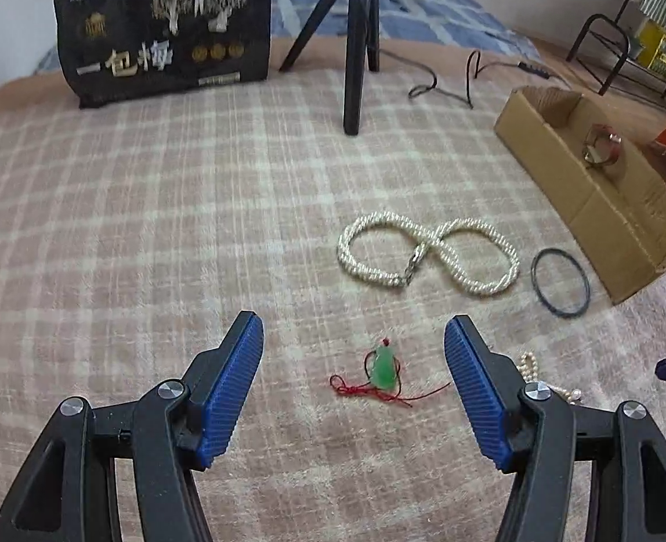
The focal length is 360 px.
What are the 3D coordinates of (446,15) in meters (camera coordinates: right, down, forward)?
(0.245, -0.545, 0.601)

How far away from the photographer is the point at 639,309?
0.899 ft

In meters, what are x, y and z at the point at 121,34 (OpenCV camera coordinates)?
(-0.219, -0.227, 0.254)

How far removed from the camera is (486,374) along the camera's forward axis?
8.5 cm

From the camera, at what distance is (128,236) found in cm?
24.3

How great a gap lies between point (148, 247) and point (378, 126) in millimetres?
246

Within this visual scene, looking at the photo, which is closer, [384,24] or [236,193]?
[236,193]

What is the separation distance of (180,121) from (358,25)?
0.196 meters

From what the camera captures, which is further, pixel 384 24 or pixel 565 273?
pixel 384 24

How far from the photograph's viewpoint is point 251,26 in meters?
0.299

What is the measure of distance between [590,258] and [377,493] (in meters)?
0.289

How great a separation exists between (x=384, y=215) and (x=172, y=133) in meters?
0.216

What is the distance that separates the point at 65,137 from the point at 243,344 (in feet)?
1.139

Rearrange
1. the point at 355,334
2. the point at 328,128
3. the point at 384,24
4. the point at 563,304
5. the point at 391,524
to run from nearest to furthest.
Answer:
1. the point at 391,524
2. the point at 355,334
3. the point at 563,304
4. the point at 328,128
5. the point at 384,24

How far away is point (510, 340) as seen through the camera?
0.804 ft

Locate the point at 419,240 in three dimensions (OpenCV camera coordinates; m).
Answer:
(0.069, -0.023, 0.278)

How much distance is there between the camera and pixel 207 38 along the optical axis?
29.3cm

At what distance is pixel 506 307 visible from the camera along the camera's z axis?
258 millimetres

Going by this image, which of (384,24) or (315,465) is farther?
(384,24)

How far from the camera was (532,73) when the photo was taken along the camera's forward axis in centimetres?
48.2

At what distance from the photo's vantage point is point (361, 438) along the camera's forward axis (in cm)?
20.3

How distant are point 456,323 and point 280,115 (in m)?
0.295

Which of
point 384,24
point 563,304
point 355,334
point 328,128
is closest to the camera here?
point 355,334
